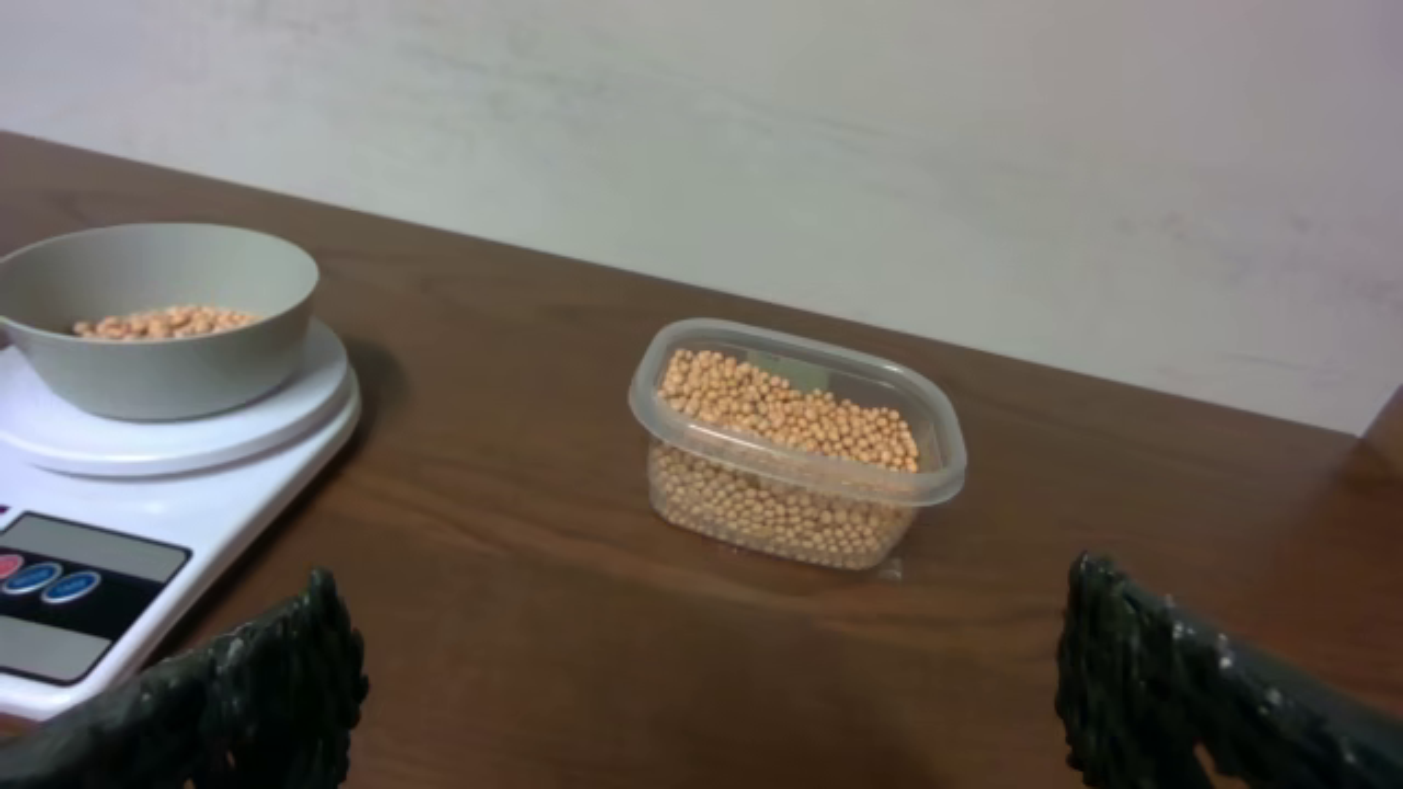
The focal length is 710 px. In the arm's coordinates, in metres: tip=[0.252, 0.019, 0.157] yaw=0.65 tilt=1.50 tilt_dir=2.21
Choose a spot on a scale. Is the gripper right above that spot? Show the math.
Scale: at (139, 500)
Going straight down, the gripper lands: below the picture
Offset right in the picture: about -0.203 m
Offset up in the picture: about 0.158 m
Picture right, in the arm's axes = (cos(yaw), sin(yaw)) = (cos(0.65), sin(0.65)) = (0.796, 0.605)
Picture up, in the arm's axes = (-sin(yaw), cos(yaw)) = (-0.605, 0.796)
Move = offset right * picture right + offset up * picture up = -0.203 * (0.796, 0.605) + 0.158 * (-0.605, 0.796) = (-0.257, 0.003) m
Goal = tip + move = (0.252, 0.019) + (-0.257, 0.003) = (-0.005, 0.022) m
Length of the move = sqrt((-0.257)^2 + 0.003^2) = 0.257 m
Lined up (within 0.02 m)? 0.257 >= 0.02, so no
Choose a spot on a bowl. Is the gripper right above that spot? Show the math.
Bowl: at (123, 270)
Going straight down, the gripper lands: below the picture
Offset right in the picture: about -0.266 m
Offset up in the picture: about 0.257 m
Picture right, in the arm's axes = (cos(yaw), sin(yaw)) = (cos(0.65), sin(0.65)) = (0.796, 0.605)
Picture up, in the arm's axes = (-sin(yaw), cos(yaw)) = (-0.605, 0.796)
Move = offset right * picture right + offset up * picture up = -0.266 * (0.796, 0.605) + 0.257 * (-0.605, 0.796) = (-0.367, 0.044) m
Goal = tip + move = (0.252, 0.019) + (-0.367, 0.044) = (-0.115, 0.063) m
Length of the move = sqrt((-0.367)^2 + 0.044^2) = 0.370 m
Lined up (within 0.02 m)? 0.370 >= 0.02, so no
